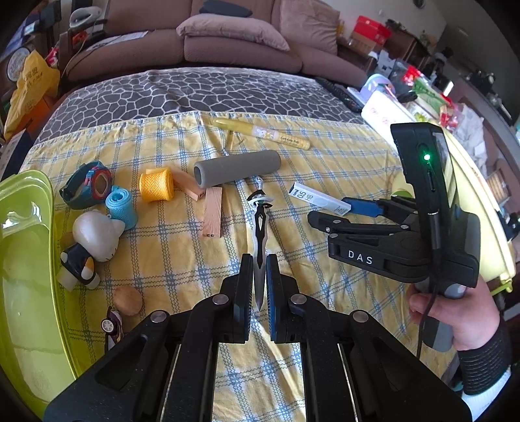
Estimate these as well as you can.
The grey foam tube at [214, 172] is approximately 2.6 cm in width.
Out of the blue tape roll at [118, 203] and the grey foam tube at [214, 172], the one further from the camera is the grey foam tube.
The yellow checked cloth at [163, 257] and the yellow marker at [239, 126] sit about 19.5 cm from each other.
